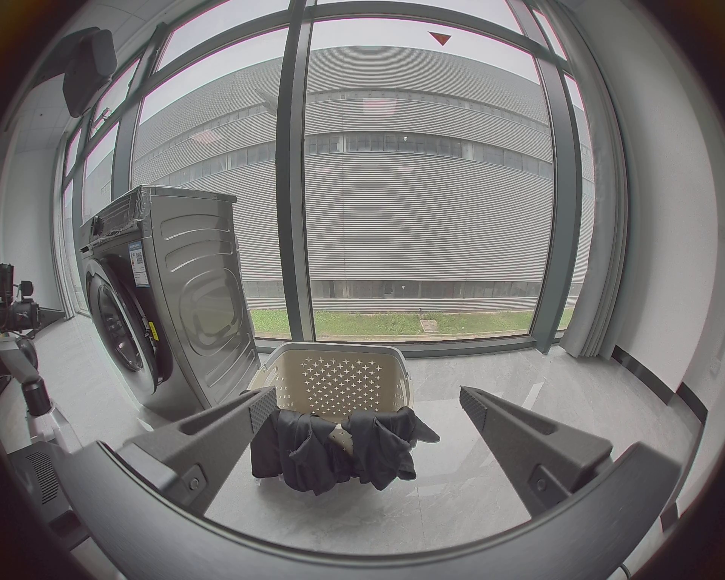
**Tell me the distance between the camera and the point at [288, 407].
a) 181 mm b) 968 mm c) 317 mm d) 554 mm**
d

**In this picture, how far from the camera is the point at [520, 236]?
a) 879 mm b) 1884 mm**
a

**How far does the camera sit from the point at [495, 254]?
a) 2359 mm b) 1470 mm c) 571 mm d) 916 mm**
d

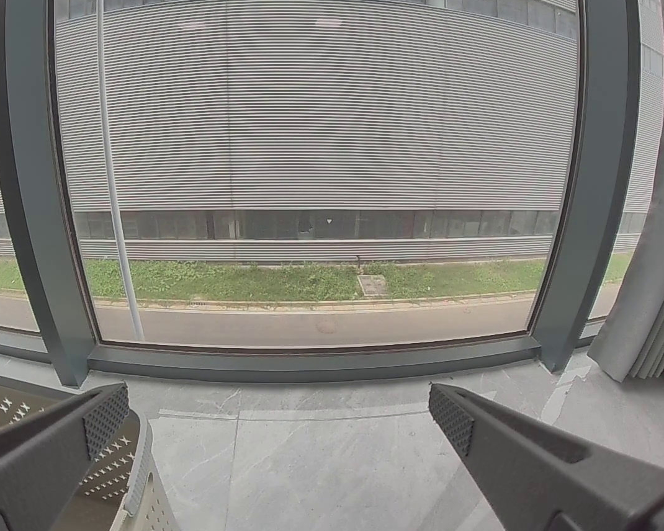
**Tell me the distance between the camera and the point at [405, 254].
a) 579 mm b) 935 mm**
a

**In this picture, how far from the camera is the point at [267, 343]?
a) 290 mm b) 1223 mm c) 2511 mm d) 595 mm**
d

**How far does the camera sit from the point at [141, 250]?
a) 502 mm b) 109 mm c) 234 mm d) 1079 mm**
a

